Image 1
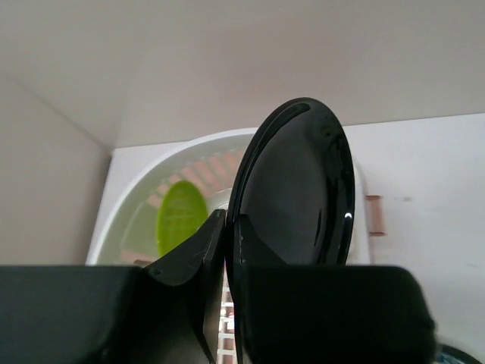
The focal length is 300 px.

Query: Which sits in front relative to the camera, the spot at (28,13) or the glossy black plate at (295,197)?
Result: the glossy black plate at (295,197)
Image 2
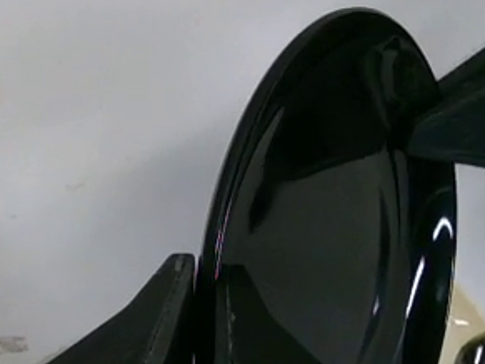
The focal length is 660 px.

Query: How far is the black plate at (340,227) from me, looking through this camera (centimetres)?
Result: about 20.0 cm
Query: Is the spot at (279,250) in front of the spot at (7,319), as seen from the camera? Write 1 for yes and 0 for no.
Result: 1
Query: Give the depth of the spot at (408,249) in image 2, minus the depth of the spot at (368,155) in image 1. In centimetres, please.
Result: -26.4 cm
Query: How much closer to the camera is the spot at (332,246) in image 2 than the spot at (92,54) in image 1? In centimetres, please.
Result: 22.0 cm
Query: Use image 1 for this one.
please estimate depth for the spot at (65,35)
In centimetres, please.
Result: about 39.0 cm
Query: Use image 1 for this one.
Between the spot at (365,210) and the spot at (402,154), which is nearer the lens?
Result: the spot at (365,210)
